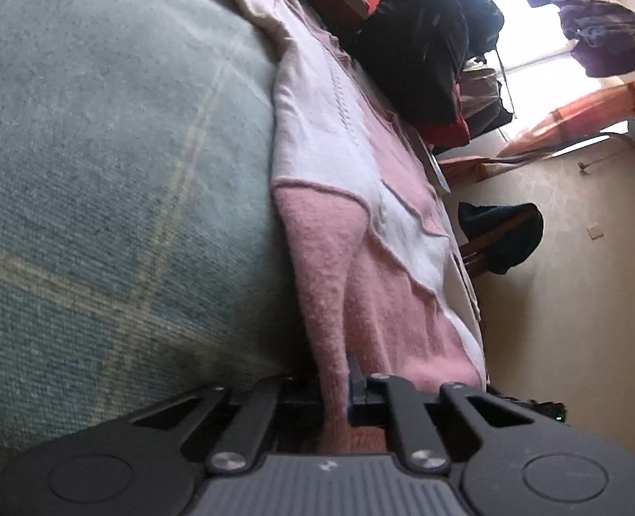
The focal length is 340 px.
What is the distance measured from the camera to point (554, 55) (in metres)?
2.19

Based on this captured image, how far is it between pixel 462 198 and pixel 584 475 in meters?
2.32

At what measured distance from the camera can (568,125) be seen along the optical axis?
164.5cm

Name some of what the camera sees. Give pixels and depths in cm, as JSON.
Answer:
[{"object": "pale floor", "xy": [582, 316], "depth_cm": 137.0}, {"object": "dark garment", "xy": [504, 241], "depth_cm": 142.5}, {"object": "grey-green checked blanket", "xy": [104, 179], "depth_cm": 7.8}]

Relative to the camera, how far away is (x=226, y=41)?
0.536ft

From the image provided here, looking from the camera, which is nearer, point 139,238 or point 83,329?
point 83,329

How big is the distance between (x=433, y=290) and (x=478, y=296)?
1.71 m

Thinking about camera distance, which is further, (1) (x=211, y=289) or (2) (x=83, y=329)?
(1) (x=211, y=289)

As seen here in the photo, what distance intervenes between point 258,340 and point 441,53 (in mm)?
774

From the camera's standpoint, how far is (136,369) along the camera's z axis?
7.3 centimetres

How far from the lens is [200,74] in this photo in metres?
0.13

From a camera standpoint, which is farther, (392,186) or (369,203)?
(392,186)

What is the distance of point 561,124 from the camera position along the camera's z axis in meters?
1.66

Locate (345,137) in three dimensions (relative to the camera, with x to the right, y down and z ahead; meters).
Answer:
(0.021, -0.093, 0.250)

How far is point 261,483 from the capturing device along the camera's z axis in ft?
0.17

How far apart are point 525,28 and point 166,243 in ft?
11.16

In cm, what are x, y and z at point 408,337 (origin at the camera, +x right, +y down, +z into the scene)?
(6.0, 5.2, 21.2)

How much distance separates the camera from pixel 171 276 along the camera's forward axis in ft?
0.29
